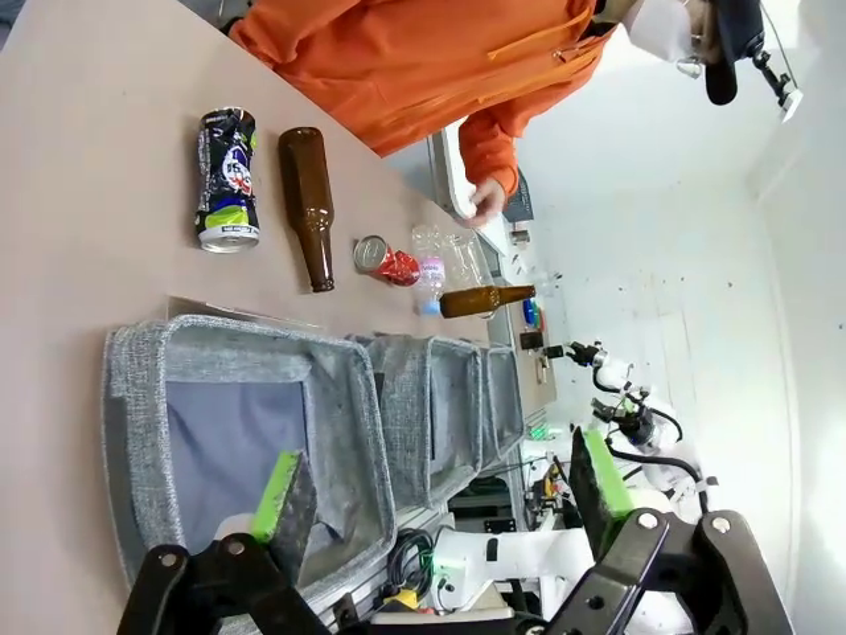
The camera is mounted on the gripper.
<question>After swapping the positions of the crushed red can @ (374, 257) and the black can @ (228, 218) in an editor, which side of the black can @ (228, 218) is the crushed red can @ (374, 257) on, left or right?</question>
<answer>Left.</answer>
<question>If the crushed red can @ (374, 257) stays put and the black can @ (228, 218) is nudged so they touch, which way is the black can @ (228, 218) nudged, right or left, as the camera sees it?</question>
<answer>Right.</answer>
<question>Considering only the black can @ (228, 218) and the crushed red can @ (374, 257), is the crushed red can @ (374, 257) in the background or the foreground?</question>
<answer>The background.</answer>
